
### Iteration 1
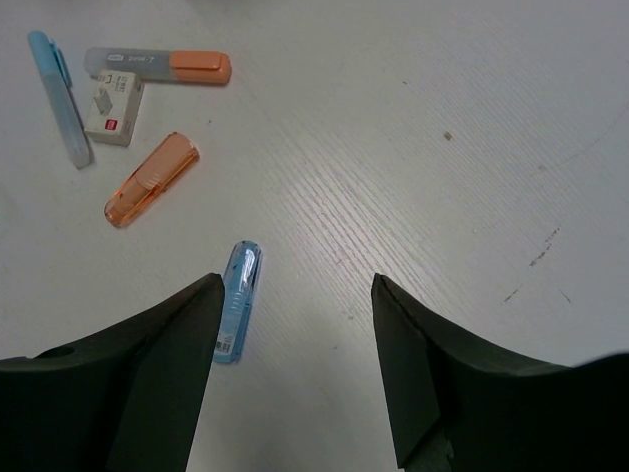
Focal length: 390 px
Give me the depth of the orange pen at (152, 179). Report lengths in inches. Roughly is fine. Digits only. 11

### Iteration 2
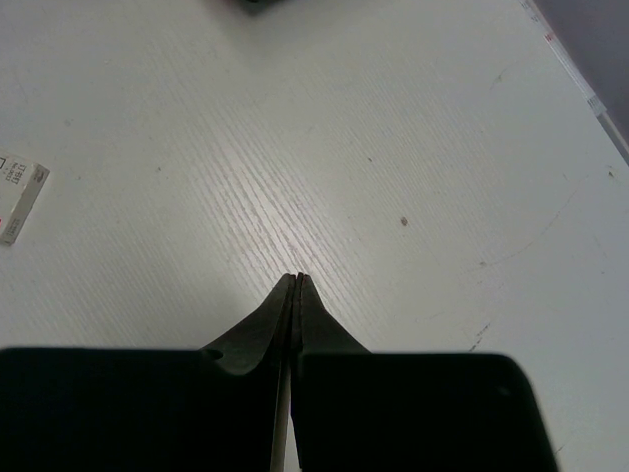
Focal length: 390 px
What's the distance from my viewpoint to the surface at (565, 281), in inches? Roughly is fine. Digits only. 13
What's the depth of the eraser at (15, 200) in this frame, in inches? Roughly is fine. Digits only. 10
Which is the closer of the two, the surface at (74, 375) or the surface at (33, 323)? surface at (74, 375)
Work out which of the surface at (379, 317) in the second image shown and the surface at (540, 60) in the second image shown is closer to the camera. surface at (379, 317) in the second image shown

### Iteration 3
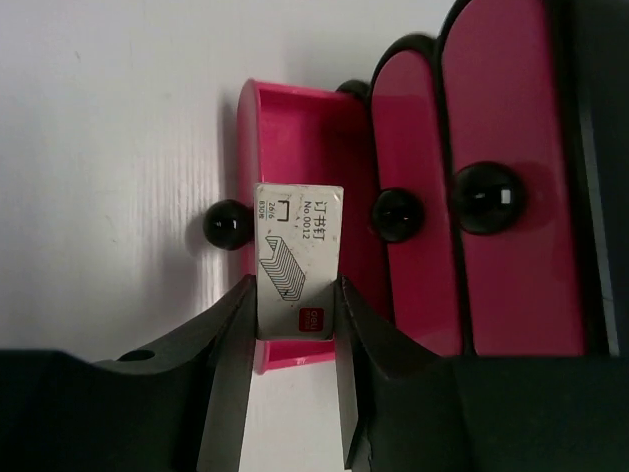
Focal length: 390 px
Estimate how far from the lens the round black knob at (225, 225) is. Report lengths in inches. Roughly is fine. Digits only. 9
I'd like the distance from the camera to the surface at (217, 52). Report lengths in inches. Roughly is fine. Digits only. 11
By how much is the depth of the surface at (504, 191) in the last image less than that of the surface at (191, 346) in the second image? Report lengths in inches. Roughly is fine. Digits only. 5

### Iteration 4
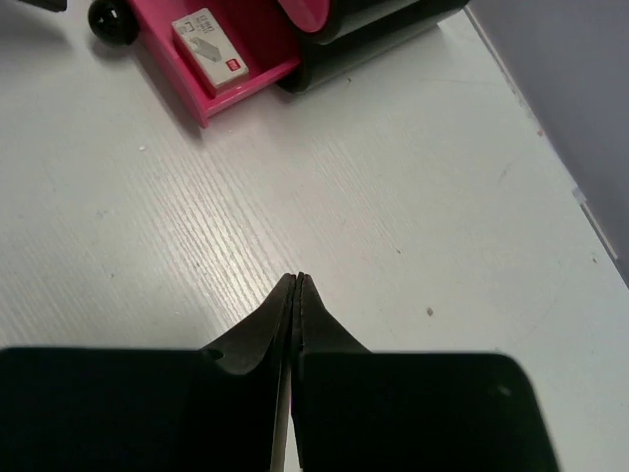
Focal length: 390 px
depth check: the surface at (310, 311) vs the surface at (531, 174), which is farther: surface at (531, 174)
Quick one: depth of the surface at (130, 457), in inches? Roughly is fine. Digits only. 1
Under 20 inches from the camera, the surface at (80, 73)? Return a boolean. True
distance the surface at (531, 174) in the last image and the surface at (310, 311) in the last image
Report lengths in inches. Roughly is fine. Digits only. 15
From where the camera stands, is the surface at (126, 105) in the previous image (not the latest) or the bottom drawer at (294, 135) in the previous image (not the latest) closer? surface at (126, 105) in the previous image (not the latest)
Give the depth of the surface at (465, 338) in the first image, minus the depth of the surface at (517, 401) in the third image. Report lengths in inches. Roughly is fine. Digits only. 2
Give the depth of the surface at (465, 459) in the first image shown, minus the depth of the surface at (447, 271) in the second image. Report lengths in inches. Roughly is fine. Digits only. -9
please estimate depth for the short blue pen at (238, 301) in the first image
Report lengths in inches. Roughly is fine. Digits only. 11
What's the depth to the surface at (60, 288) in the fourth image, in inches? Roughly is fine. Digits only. 9
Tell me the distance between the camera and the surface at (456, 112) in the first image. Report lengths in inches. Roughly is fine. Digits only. 12
